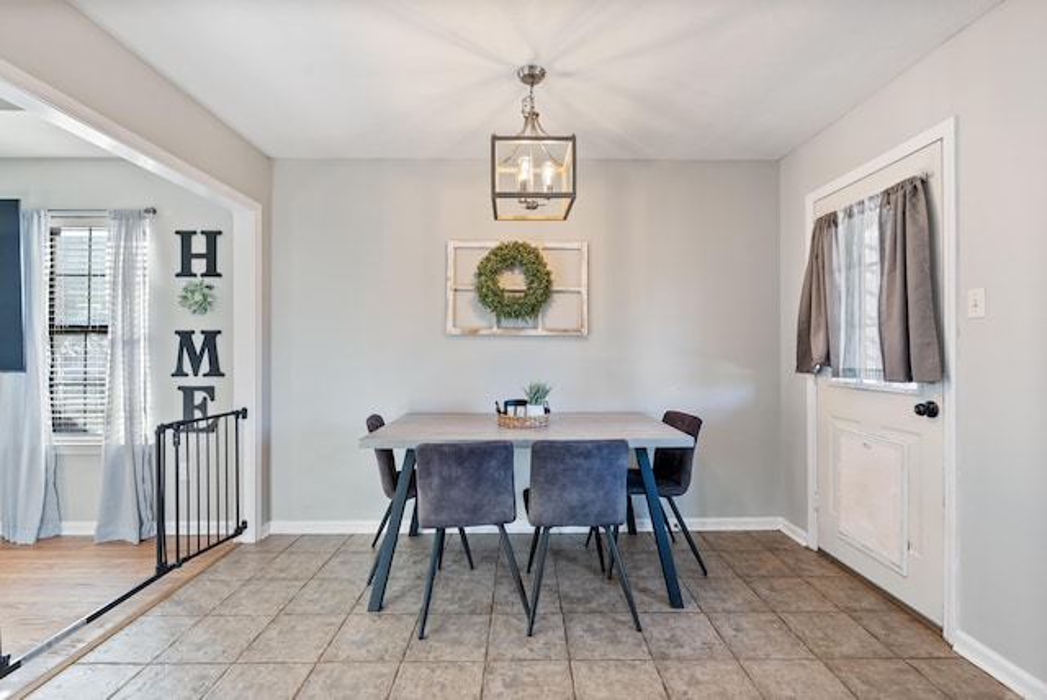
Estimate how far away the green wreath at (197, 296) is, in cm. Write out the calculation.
Opposite edges: (178, 296), (216, 296)
Actual size ~ 26.7 cm
Size in pixels = 216 - 178 = 38 px
Focal length ~ 490 px
Depth = focal length * actual size / size in pixels = 490 * 26.7 / 38 = 344.3 cm
